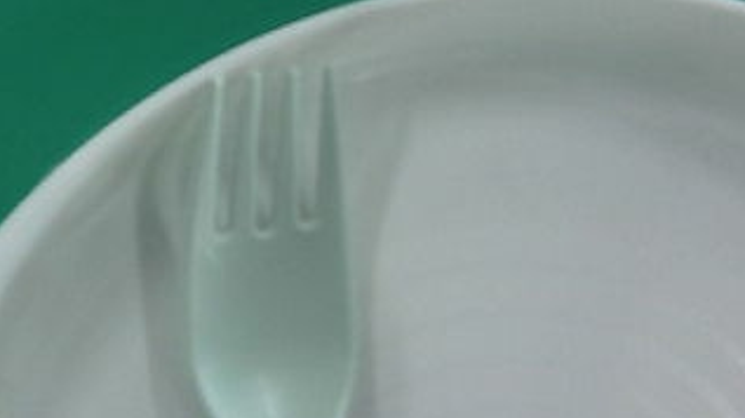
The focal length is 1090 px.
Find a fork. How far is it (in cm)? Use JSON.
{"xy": [271, 285], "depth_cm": 14.9}
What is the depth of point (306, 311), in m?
0.15
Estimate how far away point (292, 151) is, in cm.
14.5
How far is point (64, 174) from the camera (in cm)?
13.4
